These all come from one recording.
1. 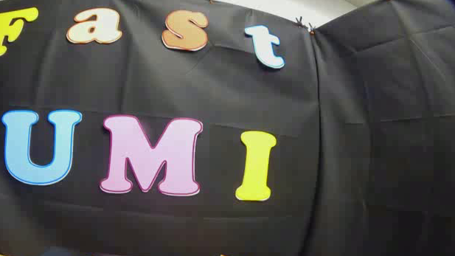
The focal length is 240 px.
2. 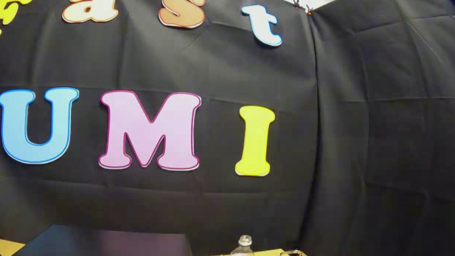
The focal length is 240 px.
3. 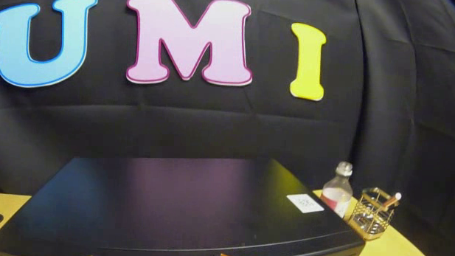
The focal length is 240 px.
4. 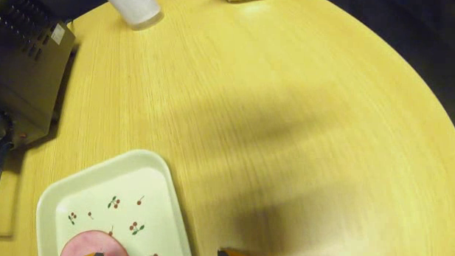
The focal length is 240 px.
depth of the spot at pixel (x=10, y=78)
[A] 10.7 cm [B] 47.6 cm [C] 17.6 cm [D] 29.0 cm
[C] 17.6 cm

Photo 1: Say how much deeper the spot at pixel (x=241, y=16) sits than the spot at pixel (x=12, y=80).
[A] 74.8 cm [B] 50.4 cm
[B] 50.4 cm

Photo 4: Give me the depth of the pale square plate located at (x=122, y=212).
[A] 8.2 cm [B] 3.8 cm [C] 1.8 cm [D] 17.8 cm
[D] 17.8 cm

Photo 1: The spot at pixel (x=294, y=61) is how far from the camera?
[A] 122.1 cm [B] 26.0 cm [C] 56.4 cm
[A] 122.1 cm

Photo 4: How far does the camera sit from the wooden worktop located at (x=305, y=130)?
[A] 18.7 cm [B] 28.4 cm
[A] 18.7 cm

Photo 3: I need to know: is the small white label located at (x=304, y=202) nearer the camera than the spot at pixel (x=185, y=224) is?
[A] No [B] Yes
[A] No

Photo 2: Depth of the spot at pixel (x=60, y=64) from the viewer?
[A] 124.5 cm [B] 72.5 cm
[B] 72.5 cm

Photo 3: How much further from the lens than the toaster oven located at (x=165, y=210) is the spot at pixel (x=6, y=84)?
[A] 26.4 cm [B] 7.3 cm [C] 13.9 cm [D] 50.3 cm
[A] 26.4 cm

